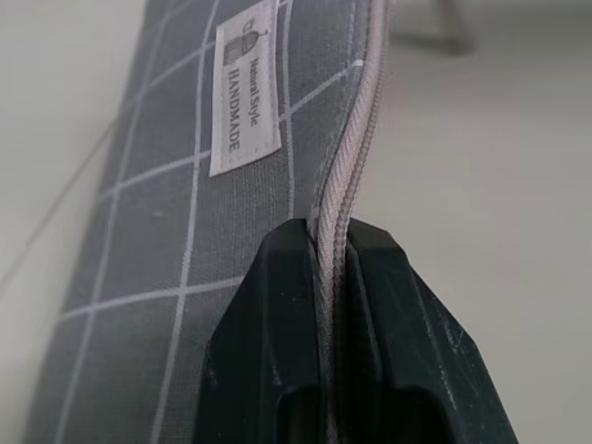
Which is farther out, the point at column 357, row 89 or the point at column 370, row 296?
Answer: the point at column 357, row 89
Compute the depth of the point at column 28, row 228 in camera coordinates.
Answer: 20.7 cm
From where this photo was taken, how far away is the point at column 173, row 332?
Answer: 12.1 cm
